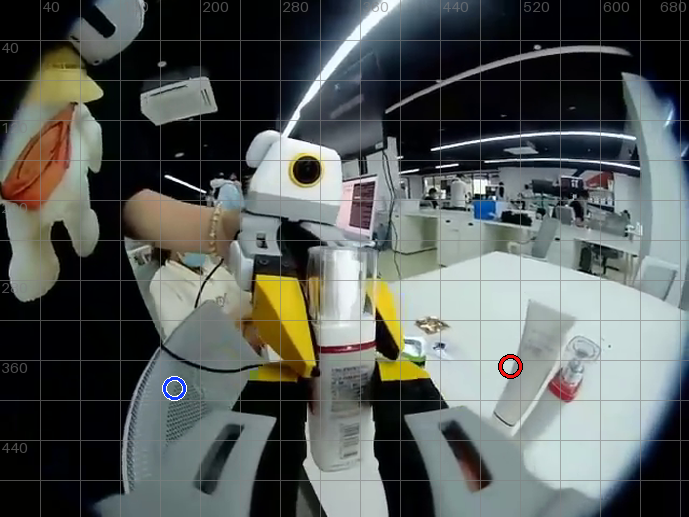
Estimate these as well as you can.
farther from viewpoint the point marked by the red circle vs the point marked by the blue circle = the point marked by the red circle
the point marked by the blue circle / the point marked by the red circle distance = 51.5 centimetres
